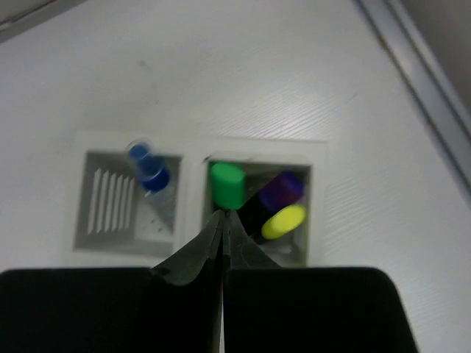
Suppose the yellow cap near 291,216 gets packed so it sits right over the blue cap near 152,176. In the photo, does the yellow cap near 291,216 move left or right?
Answer: Left.
Turn this photo 90° to the right: does the yellow cap near 291,216 end up above or below the blue cap near 152,176?
Answer: Below.
